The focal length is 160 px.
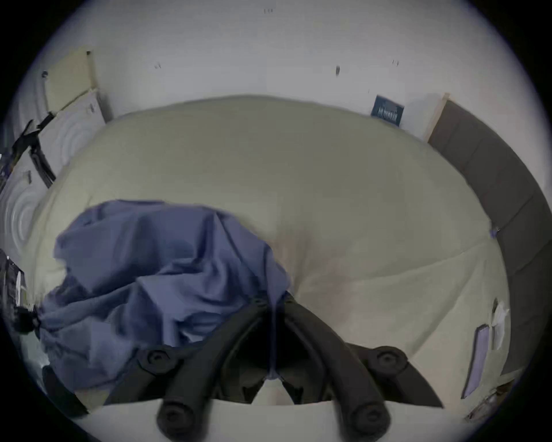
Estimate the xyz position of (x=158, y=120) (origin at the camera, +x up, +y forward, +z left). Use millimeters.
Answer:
(402, 460, 468)

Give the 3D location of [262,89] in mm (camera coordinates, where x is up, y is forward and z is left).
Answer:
(654, 638, 66)

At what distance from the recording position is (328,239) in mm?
196

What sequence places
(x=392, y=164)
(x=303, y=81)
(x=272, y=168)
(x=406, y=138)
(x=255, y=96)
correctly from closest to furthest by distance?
(x=272, y=168)
(x=392, y=164)
(x=406, y=138)
(x=303, y=81)
(x=255, y=96)

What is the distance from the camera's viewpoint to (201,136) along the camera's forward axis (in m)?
0.339

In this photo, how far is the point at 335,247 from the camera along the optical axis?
7.49 inches

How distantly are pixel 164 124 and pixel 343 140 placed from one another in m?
0.589

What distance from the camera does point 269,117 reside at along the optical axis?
427 mm

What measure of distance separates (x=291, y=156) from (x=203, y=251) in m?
0.226

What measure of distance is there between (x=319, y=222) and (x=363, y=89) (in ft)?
2.659

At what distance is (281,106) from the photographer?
1.700 ft

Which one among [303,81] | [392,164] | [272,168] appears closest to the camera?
[272,168]

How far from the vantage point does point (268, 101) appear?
0.575 metres

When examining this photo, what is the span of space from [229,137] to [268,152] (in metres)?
0.112

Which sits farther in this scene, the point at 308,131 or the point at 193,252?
the point at 308,131

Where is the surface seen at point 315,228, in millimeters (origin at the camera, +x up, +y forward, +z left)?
(-9, 204, -50)

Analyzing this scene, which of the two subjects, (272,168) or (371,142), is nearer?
(272,168)

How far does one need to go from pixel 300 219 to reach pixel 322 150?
19.6 cm

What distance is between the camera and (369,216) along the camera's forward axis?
0.725 ft

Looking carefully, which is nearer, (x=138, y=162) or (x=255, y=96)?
(x=138, y=162)

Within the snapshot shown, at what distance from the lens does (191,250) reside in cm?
18.1

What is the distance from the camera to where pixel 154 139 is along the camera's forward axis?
1.138 feet

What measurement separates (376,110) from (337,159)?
0.666 m
